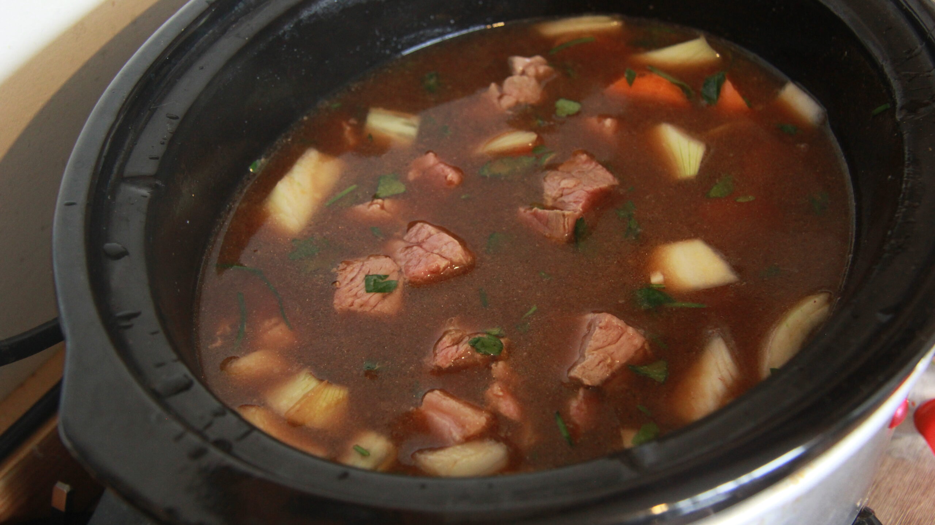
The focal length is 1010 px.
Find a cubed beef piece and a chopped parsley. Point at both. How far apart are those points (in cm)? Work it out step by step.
Cubed beef piece: at (604, 348), depth ≈ 34.8 cm
Chopped parsley: at (660, 300), depth ≈ 36.7 cm
Offset across the image ≈ 2.8 cm
Depth offset = 36.7 − 34.8 = 1.9 cm
Total distance = √(offset across the image² + depth offset²) = √(2.8² + 1.9²) = 3.4 cm
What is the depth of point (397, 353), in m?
0.360
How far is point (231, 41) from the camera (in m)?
0.395
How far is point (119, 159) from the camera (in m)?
0.348
